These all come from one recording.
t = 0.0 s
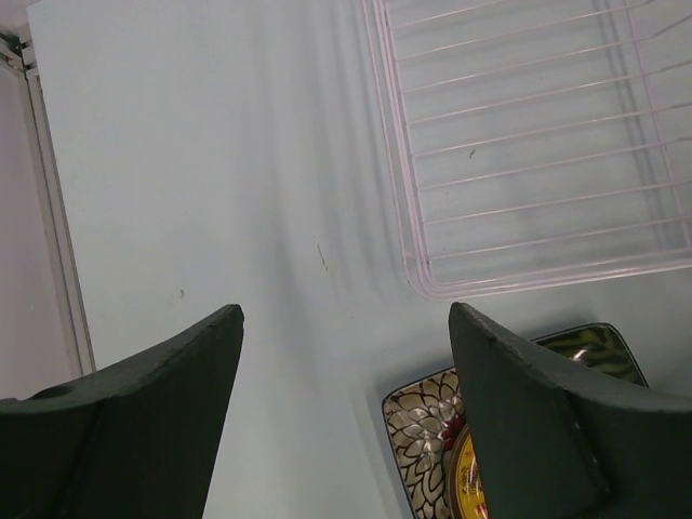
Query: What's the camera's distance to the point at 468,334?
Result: Roughly 12.7 cm
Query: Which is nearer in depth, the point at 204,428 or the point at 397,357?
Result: The point at 204,428
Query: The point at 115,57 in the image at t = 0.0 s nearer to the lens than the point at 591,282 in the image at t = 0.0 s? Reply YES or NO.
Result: NO
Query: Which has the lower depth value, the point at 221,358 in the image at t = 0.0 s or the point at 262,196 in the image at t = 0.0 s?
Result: The point at 221,358 in the image at t = 0.0 s
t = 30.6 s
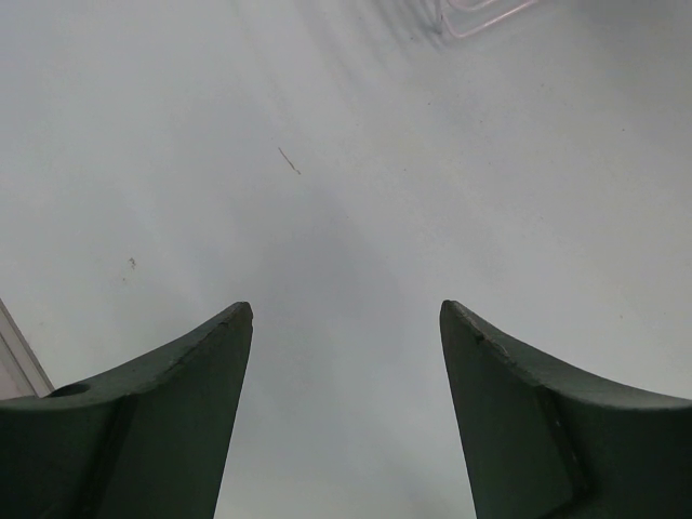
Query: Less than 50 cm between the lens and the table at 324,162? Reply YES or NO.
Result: YES
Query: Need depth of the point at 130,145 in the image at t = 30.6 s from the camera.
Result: Roughly 31.6 cm
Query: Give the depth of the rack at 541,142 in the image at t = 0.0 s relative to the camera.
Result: Roughly 35.4 cm
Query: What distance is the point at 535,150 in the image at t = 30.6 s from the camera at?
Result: Roughly 28.2 cm
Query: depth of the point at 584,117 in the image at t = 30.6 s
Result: Roughly 28.0 cm
